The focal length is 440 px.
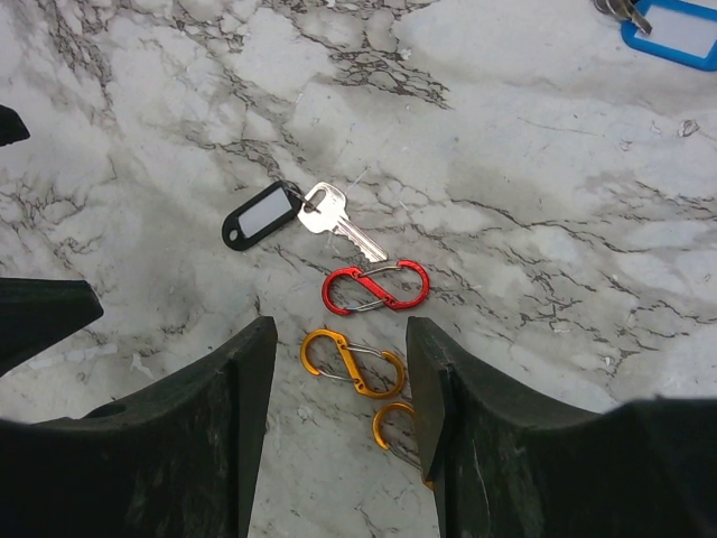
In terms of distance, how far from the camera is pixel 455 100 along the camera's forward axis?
0.21 m

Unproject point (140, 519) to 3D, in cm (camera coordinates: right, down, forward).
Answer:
(-3.1, 3.4, 6.1)

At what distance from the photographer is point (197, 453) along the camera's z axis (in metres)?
0.07

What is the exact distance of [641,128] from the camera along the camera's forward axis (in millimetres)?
190

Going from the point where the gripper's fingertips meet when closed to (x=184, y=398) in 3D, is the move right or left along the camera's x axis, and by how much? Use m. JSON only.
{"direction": "left", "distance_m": 0.025}

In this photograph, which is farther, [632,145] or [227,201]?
[227,201]

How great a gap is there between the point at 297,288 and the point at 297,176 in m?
0.06

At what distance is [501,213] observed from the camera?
0.20 m

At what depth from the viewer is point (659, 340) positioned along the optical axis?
179mm

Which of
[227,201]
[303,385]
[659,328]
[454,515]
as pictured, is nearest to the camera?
[454,515]

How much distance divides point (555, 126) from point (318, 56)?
0.412 ft

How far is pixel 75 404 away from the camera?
0.24m

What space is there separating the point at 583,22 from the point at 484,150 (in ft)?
0.24

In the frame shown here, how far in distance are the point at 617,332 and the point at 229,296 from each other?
0.598 ft

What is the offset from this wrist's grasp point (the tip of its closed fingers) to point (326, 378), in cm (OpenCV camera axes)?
(-0.9, 3.3, 6.2)

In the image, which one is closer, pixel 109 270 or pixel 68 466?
pixel 68 466

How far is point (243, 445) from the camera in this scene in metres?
0.10

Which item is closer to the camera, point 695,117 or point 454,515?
point 454,515

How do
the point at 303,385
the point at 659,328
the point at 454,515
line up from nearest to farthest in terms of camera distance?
the point at 454,515 → the point at 659,328 → the point at 303,385

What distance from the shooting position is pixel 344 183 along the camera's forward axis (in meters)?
0.22

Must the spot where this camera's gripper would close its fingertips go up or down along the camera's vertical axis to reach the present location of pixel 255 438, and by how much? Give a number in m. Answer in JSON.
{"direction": "down", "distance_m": 0.026}

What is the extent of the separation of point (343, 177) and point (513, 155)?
8.2cm

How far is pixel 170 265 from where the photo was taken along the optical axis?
0.789 ft

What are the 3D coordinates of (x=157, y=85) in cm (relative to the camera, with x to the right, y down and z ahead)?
(-12.0, -10.9, 25.8)

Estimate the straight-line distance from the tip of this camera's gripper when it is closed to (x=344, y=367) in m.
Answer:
0.07

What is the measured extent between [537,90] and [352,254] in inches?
4.54

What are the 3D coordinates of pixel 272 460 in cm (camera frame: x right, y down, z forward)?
(-4.3, 9.2, 21.3)
